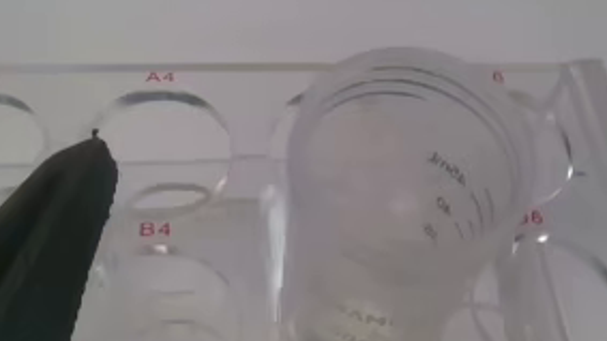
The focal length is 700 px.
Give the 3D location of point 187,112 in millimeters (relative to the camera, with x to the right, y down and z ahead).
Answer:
(-36, -18, 219)

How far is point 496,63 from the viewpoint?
0.813ft

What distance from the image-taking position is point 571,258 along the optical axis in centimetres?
20.9

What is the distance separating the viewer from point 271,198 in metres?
0.199

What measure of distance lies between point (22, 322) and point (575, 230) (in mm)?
175

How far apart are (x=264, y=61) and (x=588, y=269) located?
123 millimetres

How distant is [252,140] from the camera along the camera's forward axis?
0.213 m

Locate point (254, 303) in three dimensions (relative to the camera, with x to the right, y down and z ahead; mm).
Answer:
(-13, 35, 182)

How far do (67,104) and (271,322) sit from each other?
93 millimetres

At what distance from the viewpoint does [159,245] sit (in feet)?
0.594

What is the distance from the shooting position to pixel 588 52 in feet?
0.836

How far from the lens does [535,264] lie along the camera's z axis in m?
0.193

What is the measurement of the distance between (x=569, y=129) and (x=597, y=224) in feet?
0.139

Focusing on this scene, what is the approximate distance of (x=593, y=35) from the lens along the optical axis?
259 mm

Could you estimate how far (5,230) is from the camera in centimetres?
9.5

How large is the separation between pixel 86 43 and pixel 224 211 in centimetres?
8.3

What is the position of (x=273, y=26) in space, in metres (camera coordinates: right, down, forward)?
(-0.010, -0.050, 0.245)

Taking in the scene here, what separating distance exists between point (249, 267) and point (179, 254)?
0.062 ft
